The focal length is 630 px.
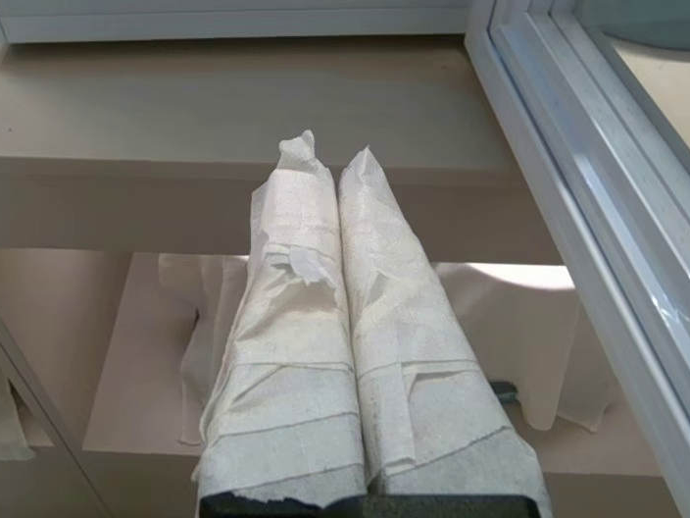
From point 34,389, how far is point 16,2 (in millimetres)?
406

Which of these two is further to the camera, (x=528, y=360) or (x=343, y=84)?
(x=528, y=360)

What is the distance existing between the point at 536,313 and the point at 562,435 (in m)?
0.23

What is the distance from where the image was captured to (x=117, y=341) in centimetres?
84.6

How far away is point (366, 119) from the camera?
41.2 cm

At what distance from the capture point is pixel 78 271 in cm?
72.0

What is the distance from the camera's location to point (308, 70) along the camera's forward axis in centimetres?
43.9

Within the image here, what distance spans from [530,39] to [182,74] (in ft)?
0.74

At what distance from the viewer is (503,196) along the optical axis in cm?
41.0

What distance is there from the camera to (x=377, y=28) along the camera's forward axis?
44.5 cm

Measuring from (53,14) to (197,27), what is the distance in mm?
98

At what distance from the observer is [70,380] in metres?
0.71

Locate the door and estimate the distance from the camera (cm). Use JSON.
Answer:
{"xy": [629, 198], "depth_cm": 28.8}

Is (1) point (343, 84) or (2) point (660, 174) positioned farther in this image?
(1) point (343, 84)

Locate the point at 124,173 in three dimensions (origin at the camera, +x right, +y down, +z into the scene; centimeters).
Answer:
(-13.7, -5.3, 38.3)

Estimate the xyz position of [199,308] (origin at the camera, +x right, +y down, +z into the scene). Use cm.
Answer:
(-18.6, 6.2, 79.8)

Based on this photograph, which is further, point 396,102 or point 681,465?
point 396,102

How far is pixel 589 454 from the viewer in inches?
31.97
